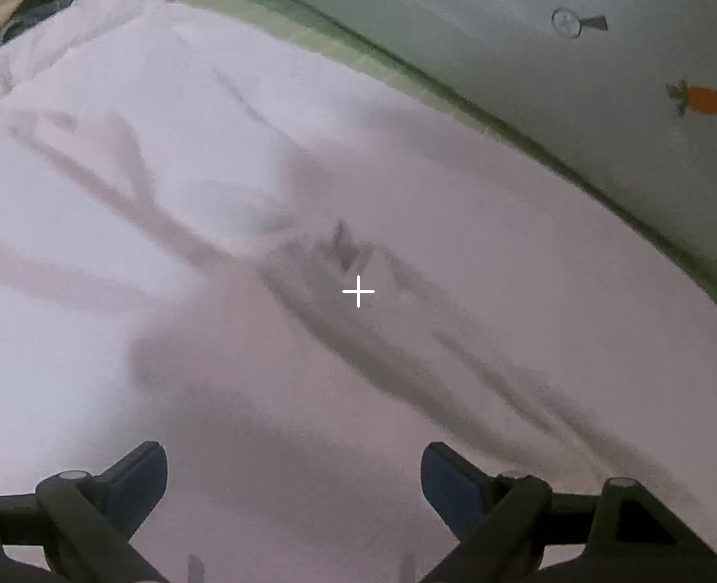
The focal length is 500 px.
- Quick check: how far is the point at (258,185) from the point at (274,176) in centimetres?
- 1.5 centimeters
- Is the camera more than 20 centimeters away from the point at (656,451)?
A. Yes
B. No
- A
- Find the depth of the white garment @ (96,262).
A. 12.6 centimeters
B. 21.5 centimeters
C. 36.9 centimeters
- B
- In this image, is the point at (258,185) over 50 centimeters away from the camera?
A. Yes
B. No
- B
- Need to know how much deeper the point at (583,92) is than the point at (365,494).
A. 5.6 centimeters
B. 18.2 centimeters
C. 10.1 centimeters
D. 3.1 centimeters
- B
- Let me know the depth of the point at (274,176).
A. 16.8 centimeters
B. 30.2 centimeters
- B
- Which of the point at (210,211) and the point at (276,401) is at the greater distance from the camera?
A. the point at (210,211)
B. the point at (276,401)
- A
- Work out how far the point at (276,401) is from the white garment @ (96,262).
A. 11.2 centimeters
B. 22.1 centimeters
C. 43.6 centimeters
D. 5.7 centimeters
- A
